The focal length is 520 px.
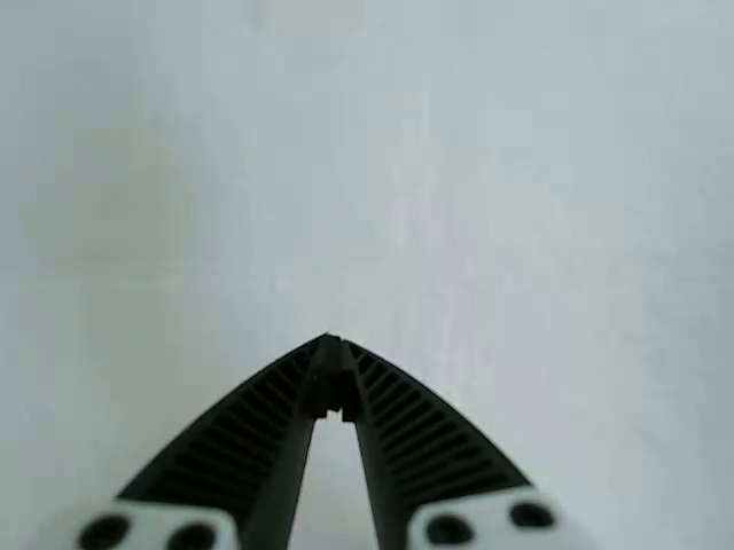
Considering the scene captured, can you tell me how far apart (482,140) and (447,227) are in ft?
0.161

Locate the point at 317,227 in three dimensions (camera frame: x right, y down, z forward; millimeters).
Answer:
(-28, -27, 292)

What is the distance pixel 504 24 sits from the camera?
0.272 m

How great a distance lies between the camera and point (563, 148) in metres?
0.267

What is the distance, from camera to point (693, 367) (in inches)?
10.21

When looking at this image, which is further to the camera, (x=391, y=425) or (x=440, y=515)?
(x=391, y=425)

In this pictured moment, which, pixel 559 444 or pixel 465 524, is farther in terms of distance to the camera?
pixel 559 444

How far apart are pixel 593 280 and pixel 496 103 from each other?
0.105m

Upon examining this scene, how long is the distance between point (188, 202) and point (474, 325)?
180 millimetres

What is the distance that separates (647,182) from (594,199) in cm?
2.6

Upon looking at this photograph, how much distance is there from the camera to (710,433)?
25.8 cm

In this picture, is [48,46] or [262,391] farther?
[48,46]

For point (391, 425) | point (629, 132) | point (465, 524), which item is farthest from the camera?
point (629, 132)

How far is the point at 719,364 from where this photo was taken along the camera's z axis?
0.843ft

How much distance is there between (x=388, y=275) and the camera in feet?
0.937

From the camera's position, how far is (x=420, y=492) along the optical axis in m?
0.082

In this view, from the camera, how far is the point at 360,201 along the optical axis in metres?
0.287

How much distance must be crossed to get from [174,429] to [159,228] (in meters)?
0.121

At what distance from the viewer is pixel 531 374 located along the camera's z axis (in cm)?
27.3

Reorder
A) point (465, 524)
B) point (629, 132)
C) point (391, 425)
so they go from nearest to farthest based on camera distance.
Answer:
1. point (465, 524)
2. point (391, 425)
3. point (629, 132)

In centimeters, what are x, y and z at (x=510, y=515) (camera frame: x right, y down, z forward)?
(2.1, 3.5, 7.7)

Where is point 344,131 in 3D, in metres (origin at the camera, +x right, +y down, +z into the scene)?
(-0.012, -0.081, 0.288)

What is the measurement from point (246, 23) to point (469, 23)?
0.413 feet
